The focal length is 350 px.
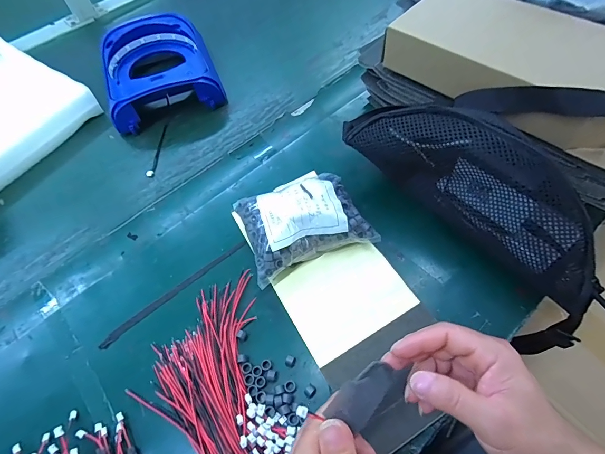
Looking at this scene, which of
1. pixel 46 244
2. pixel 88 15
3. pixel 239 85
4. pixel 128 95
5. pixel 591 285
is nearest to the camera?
pixel 591 285

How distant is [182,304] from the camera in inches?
14.80

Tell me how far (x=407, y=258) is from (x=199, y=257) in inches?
9.41

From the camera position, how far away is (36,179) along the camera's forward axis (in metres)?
0.49

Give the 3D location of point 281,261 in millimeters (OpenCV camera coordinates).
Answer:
(-22, 36, 362)

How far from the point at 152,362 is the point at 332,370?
0.587 ft

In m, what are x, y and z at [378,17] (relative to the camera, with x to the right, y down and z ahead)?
(0.139, -0.379, 0.626)

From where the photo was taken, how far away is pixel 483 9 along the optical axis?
411mm

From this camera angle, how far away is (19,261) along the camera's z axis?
1.402 ft

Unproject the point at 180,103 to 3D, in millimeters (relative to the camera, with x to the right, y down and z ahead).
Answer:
(-197, -199, 559)

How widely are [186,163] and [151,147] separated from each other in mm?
68

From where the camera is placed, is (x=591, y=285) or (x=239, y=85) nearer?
(x=591, y=285)

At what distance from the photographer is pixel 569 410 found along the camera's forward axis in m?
0.44

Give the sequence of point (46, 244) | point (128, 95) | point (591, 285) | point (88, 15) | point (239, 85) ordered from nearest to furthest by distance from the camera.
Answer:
point (591, 285)
point (46, 244)
point (128, 95)
point (239, 85)
point (88, 15)

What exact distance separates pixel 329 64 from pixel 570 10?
32.0 centimetres

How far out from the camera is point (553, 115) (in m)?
0.33

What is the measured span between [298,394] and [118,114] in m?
0.45

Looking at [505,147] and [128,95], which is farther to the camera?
[128,95]

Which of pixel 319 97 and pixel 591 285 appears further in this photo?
pixel 319 97

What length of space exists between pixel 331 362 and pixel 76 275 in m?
0.31

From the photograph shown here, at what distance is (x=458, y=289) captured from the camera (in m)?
0.36

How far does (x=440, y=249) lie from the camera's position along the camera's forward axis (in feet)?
1.25

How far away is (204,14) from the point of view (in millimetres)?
659
